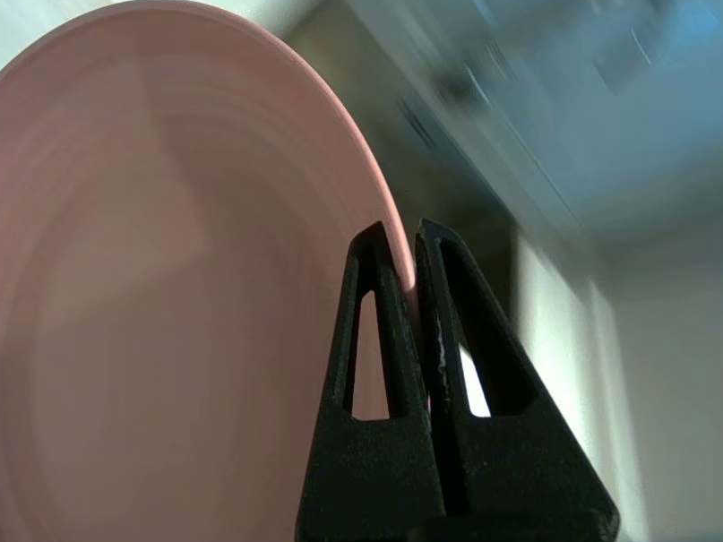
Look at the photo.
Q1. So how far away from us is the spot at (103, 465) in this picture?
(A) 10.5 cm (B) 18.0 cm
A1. B

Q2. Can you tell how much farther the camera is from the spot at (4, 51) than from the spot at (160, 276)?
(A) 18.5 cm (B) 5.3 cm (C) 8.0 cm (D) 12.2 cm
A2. A

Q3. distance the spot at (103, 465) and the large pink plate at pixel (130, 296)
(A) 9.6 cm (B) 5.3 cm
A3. B

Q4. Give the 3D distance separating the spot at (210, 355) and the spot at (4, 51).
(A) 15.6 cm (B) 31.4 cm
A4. B

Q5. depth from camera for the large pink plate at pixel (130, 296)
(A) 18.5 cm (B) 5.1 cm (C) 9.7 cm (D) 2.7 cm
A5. A

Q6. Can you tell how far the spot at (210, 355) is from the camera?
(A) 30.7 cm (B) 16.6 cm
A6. B

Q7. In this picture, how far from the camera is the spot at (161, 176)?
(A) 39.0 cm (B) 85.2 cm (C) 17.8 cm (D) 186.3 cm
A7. C

